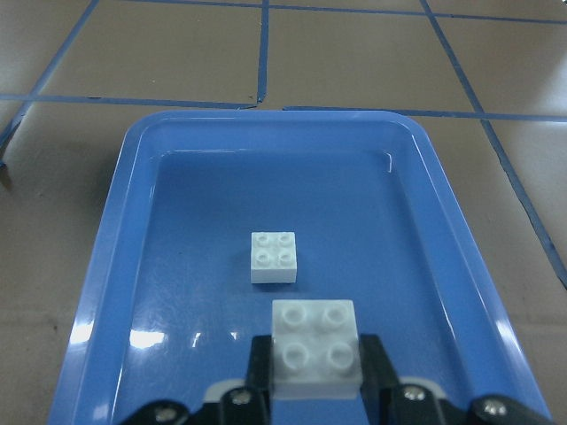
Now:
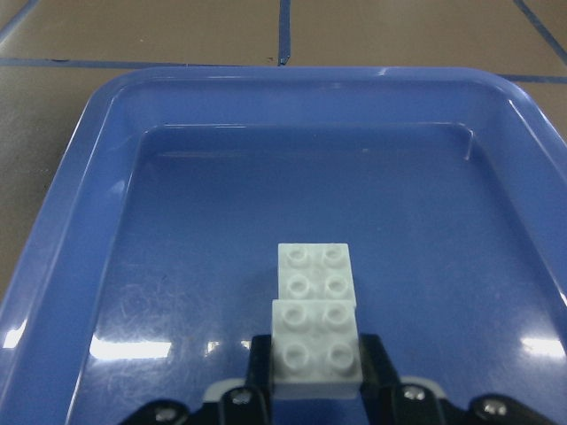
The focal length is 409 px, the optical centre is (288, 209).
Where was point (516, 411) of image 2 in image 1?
on the gripper
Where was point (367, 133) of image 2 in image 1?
[318, 156]
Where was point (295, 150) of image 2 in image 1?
[267, 169]
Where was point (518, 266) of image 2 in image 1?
[405, 247]
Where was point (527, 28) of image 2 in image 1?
[449, 71]
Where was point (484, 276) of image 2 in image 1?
[383, 253]
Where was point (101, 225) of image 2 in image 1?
[138, 221]
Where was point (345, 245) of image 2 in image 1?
[293, 233]
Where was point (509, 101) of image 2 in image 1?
[412, 137]
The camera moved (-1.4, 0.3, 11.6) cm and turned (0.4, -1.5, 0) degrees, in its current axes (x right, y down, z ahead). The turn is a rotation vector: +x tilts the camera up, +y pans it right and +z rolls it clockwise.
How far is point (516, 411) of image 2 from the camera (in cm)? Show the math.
Same point in image 1: it moves with the camera, so can't triangulate
Depth by eye ≈ 10.2 cm
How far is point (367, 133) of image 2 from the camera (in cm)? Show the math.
Same point in image 1: (318, 156)
Lens distortion: small
Without the rotation = (318, 156) rotated by (-0.4, 1.5, 0) degrees = (329, 159)
Shift in x = 329 − 367 = -38 px
Pixels from centre = 329 − 288 = 41 px
Depth = (focal length × move right − pixels from centre × move ahead) ÷ shift = (409 × (-1.4) − 41 × 11.6) ÷ (-38) = (-572.6 − 475.6) ÷ (-38) = -1048.2 ÷ (-38) = 27.6 cm
